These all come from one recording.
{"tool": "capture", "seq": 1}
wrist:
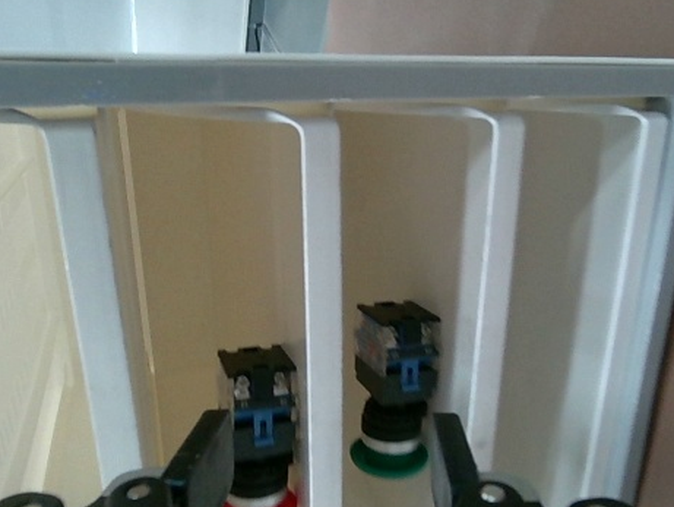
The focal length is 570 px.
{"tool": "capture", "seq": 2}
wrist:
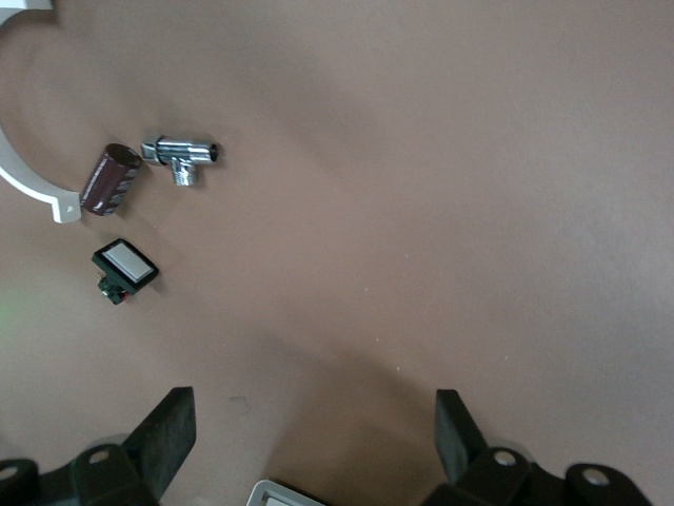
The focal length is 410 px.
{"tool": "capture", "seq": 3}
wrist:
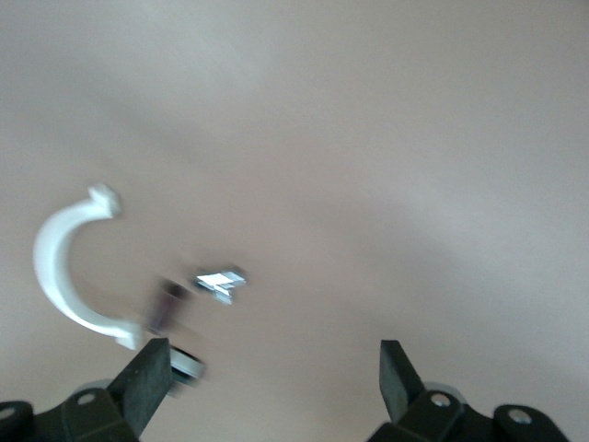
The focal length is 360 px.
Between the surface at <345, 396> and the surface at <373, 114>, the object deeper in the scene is the surface at <345, 396>.
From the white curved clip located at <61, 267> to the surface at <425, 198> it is 17.8 inches.
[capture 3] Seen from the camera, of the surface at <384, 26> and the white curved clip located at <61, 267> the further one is the white curved clip located at <61, 267>.
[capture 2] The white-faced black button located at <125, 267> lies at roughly 14.6 inches from the camera.
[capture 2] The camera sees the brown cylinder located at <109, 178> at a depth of 13.4 inches.
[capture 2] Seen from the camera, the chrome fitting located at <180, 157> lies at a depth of 12.8 inches.
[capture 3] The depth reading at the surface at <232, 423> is 19.6 inches.
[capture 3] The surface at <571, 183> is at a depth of 16.2 inches.
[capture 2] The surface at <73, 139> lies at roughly 14.2 inches from the camera.
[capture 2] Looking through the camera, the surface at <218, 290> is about 15.3 inches away.
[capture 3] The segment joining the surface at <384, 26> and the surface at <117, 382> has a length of 15.5 inches.
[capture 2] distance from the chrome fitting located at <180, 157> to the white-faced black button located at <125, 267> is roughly 4.8 inches
